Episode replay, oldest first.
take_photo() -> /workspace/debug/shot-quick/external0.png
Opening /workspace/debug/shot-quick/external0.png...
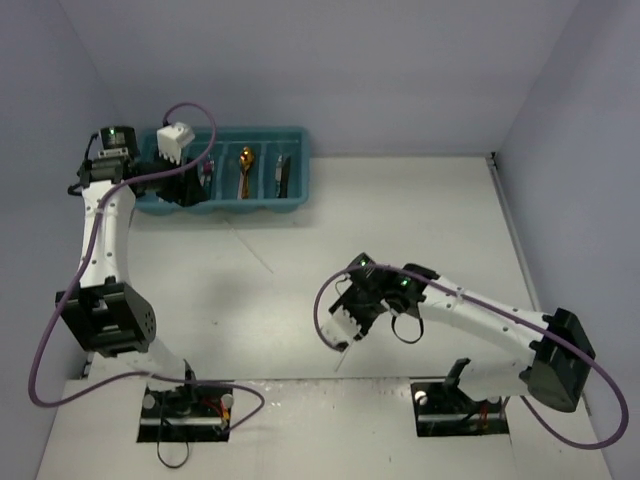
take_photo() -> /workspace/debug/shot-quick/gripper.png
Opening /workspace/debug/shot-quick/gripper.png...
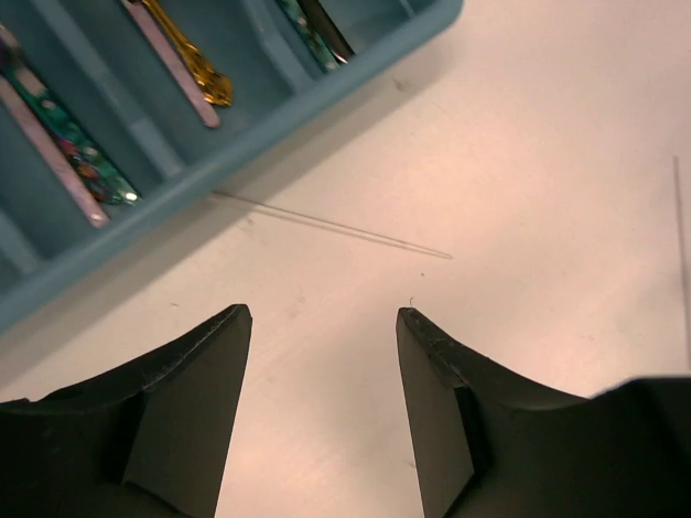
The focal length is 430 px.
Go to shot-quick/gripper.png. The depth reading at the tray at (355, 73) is 30.6 centimetres.
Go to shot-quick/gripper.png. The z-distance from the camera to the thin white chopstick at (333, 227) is 39.4 centimetres.
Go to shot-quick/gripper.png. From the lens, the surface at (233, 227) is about 37.7 centimetres away.
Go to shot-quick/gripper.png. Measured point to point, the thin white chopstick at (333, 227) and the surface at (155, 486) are 32.7 centimetres apart.
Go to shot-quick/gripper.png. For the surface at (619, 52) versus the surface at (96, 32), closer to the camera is the surface at (96, 32).
